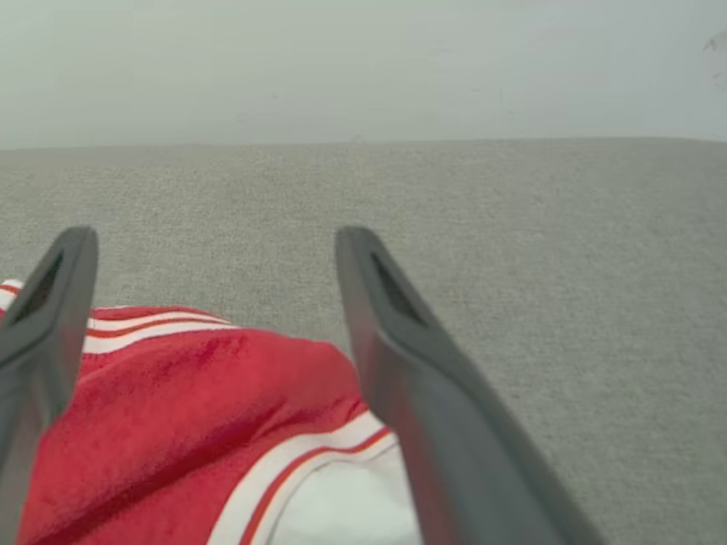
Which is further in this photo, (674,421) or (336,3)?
(336,3)

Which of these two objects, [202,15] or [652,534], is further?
[202,15]

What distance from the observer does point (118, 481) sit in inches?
7.89

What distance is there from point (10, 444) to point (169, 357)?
165 mm

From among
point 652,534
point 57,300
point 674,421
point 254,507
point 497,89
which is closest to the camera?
point 57,300

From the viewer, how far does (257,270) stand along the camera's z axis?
1.150 ft

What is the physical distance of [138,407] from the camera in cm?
21.3

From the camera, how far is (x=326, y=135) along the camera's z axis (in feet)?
2.233

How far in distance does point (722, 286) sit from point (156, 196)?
34.0 centimetres

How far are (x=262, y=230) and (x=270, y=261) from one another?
0.032 metres

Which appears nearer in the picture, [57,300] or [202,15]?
[57,300]

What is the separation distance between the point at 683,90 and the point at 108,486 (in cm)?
67.4

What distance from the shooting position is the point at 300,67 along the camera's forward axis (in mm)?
629

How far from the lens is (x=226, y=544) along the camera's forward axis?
0.209 m

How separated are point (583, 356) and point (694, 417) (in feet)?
0.158

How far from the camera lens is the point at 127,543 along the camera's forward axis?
200 millimetres

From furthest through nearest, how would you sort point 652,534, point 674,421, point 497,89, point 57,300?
point 497,89, point 674,421, point 652,534, point 57,300

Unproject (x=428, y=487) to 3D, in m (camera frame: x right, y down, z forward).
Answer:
(0.007, 0.025, 0.078)

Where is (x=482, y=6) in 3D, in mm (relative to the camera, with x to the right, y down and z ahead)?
(116, -260, 606)

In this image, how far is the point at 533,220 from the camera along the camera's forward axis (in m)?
0.409

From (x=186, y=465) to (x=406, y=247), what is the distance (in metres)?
0.201

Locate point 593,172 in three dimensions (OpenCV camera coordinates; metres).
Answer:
(0.159, -0.072, 0.469)

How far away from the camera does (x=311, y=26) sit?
23.74 inches
